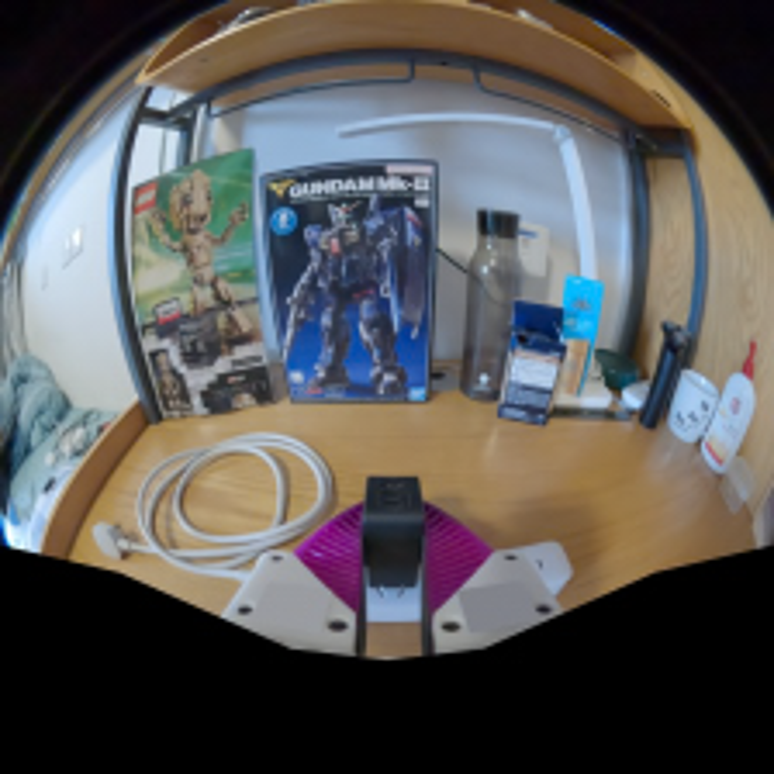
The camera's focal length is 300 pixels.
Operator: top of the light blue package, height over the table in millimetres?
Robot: It reaches 184 mm.
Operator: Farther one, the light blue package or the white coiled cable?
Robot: That would be the light blue package.
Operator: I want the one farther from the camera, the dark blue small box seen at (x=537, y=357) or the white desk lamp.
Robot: The white desk lamp is farther.
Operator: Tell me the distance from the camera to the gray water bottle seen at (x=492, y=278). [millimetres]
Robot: About 333 mm.
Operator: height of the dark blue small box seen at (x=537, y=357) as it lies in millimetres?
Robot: Its top is 136 mm up.
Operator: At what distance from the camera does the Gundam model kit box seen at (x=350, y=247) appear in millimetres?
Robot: It's about 299 mm away.
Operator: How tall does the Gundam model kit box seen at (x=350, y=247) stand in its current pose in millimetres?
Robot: Its top is 291 mm up.
